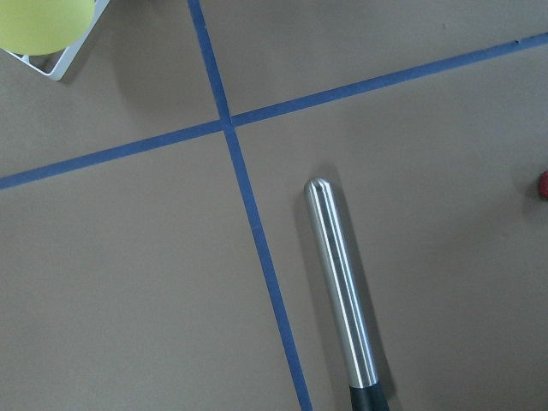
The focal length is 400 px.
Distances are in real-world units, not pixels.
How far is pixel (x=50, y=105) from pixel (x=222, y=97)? About 14.5 cm
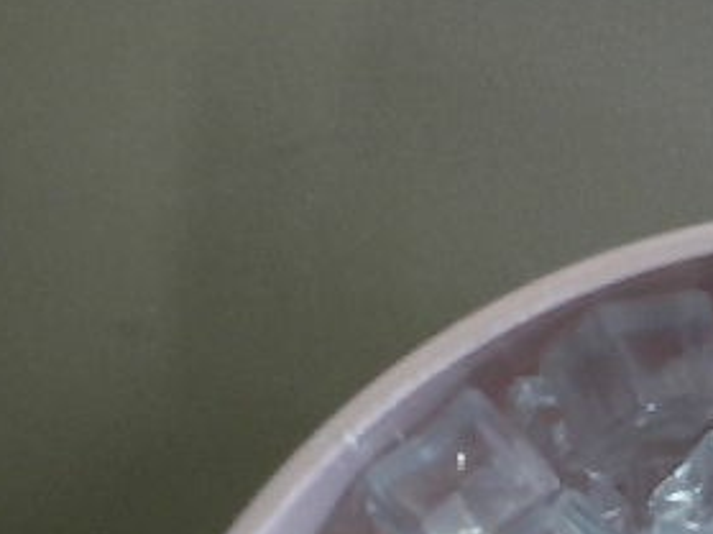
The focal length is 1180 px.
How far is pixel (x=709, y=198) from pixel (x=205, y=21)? About 10.8 cm
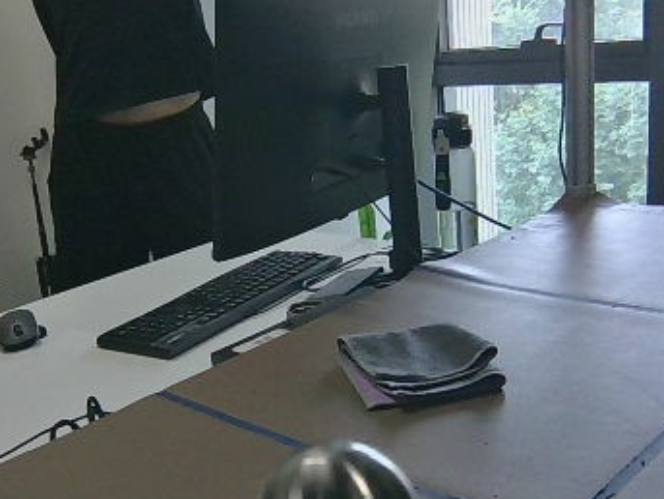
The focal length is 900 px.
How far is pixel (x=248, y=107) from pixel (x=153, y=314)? About 39.2 cm
